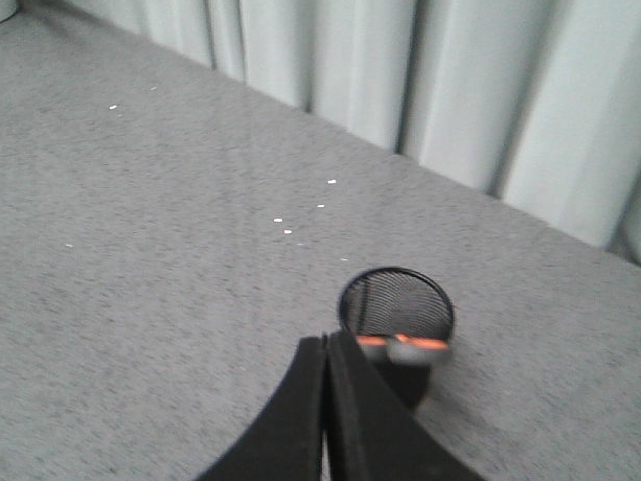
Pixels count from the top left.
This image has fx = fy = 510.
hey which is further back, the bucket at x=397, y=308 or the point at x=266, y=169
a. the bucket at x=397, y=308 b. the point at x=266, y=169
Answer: b.
